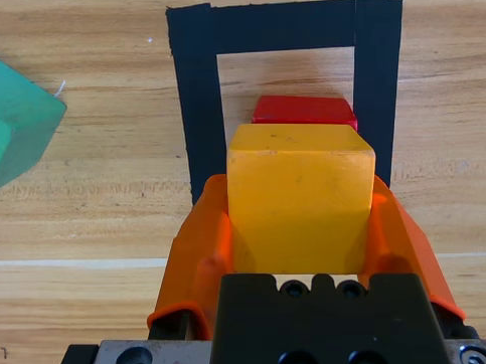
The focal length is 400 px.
So the gripper opens to 0.017 m. Is the rectangular block near (301, 178) too wide for it?
1. No
2. Yes
=> 2
To head to the rectangular block near (301, 178), should the green cube near (8, 118) move down or up in the image?
1. up
2. down
=> 2
In the picture, would the green cube near (8, 118) be moved right or left to get to the rectangular block near (301, 178)?
1. left
2. right
=> 2
